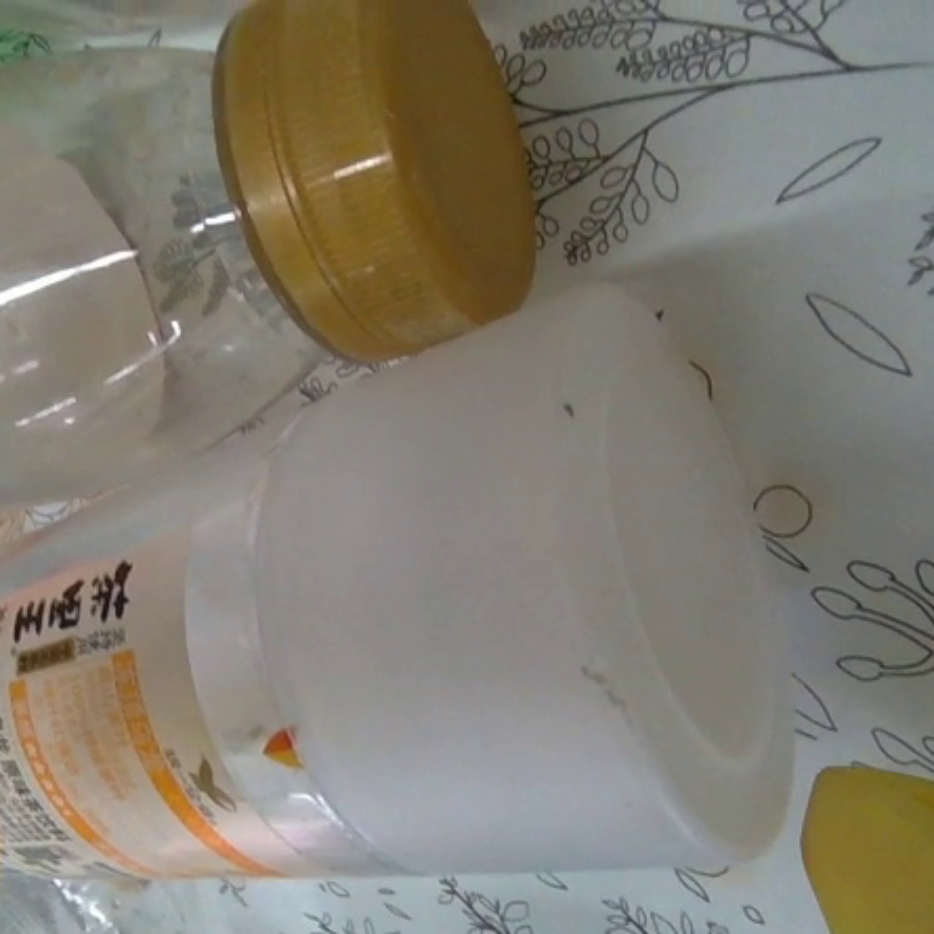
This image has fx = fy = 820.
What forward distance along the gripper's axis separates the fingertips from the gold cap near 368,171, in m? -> 0.009 meters
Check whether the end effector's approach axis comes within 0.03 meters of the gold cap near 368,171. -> no
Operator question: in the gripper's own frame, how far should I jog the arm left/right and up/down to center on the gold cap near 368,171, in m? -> left 0.003 meters, up 0.068 meters
